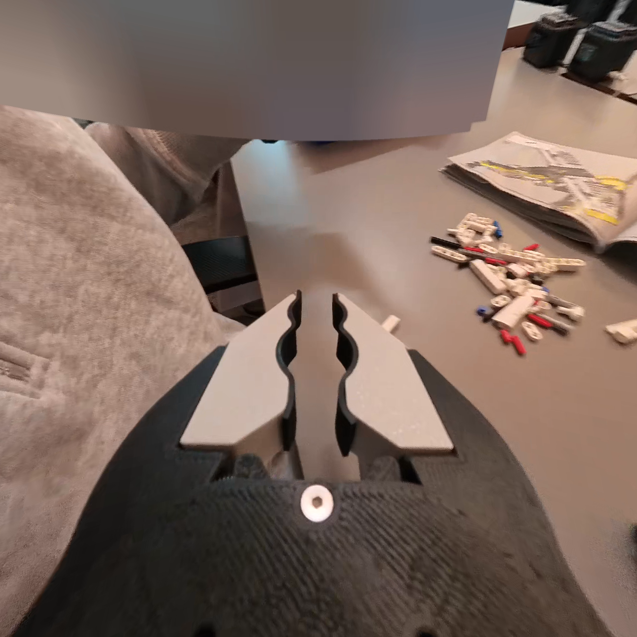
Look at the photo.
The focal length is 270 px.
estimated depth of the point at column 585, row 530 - 14.9 cm
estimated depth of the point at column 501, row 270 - 24.4 cm
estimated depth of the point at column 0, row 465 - 9.7 cm
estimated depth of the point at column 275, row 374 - 8.3 cm
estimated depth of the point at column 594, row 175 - 28.1 cm
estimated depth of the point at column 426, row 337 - 22.3 cm
